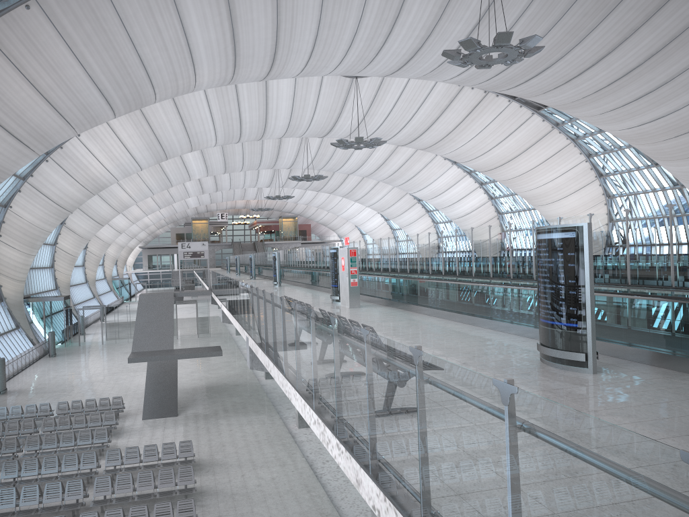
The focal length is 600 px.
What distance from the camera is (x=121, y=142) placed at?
41642 millimetres

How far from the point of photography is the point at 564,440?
202 cm

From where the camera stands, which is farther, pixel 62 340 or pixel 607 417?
pixel 62 340

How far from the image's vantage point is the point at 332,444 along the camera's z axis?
5.45 meters

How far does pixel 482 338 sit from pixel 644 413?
517 centimetres

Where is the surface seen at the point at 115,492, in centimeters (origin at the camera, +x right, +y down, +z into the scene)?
(-611, 623, 1590)

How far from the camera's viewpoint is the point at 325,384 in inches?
219

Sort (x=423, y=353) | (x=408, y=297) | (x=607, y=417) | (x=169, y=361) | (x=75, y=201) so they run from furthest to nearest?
(x=75, y=201) → (x=169, y=361) → (x=408, y=297) → (x=607, y=417) → (x=423, y=353)

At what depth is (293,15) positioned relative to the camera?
26.4 m

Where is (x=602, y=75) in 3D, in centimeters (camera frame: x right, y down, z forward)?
(1425, -1009, 3294)

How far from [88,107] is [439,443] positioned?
28.0 m

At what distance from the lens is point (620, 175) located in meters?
49.0

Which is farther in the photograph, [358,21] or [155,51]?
[358,21]

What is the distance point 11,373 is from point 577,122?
142 feet

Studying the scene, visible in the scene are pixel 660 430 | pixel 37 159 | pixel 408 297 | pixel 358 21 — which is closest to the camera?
pixel 660 430

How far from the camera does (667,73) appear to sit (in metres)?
32.0

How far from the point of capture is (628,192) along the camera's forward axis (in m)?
49.7

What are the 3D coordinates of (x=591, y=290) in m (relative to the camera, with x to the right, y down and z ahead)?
(3.07, 0.40, 7.40)

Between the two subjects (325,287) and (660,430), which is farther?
(325,287)

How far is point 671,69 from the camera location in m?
31.8

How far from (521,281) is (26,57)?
2058cm

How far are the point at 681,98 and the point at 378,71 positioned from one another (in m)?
17.0

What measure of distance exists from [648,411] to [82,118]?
27.9 m
